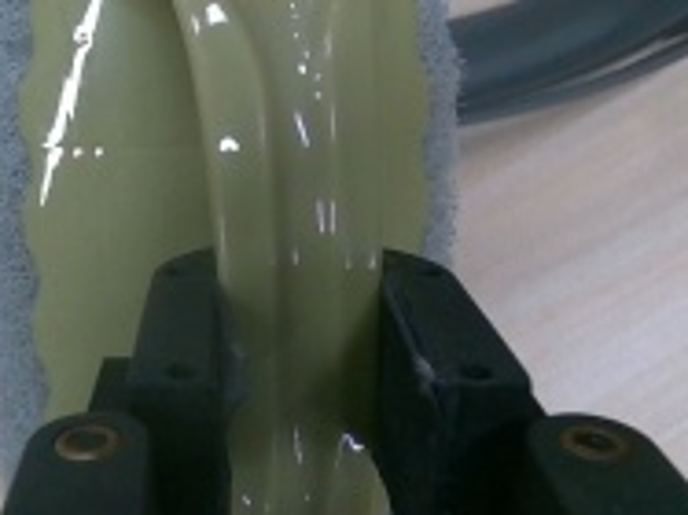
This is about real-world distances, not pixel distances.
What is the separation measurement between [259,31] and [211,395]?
0.139 ft

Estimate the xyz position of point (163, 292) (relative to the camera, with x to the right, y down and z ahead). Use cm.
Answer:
(-2.0, 0.4, 8.7)

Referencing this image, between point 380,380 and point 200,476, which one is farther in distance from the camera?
point 380,380

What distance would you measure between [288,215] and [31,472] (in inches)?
1.65

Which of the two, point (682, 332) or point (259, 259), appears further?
point (682, 332)

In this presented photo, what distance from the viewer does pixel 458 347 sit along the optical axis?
0.273 ft

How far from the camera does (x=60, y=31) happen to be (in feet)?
0.312

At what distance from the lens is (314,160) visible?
93mm

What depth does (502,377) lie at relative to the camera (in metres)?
0.079

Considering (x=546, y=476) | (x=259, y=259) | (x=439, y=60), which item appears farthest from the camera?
(x=439, y=60)

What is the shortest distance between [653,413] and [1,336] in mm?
224

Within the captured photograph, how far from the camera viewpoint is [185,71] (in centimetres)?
9.5

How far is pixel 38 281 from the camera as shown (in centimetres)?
10.6

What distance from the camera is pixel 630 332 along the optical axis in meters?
0.269

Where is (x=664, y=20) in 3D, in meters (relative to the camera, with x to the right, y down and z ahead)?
(0.091, -0.069, 0.248)

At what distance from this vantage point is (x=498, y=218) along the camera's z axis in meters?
0.252

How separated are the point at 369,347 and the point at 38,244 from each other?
4.6 cm

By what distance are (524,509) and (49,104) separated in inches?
2.81

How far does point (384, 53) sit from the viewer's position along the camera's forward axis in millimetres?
101

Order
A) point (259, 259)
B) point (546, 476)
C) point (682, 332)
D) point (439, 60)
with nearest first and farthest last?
point (546, 476), point (259, 259), point (439, 60), point (682, 332)

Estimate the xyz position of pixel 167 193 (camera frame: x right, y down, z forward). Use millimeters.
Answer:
(-22, -8, 98)

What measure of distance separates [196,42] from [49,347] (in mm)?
49

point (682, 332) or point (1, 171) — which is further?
point (682, 332)
